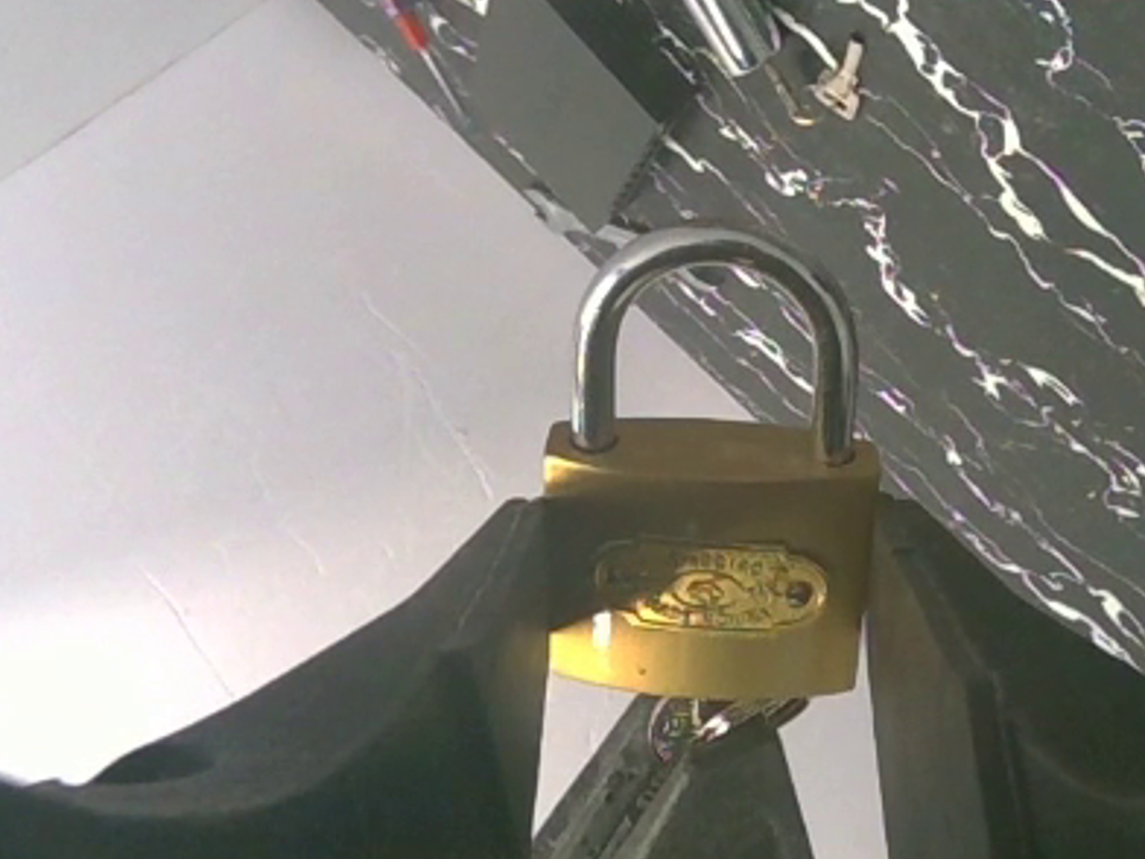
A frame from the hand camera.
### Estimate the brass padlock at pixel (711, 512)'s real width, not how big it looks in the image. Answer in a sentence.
The width of the brass padlock at pixel (711, 512) is 3.7 cm.

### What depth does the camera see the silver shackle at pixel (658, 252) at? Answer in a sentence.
The camera is separated from the silver shackle at pixel (658, 252) by 13.9 cm.

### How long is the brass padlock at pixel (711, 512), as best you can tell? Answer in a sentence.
A ruler laid along the brass padlock at pixel (711, 512) would read about 5.4 cm.

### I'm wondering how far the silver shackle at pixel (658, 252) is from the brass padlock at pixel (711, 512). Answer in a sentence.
The silver shackle at pixel (658, 252) lies at a distance from the brass padlock at pixel (711, 512) of about 2.9 cm.

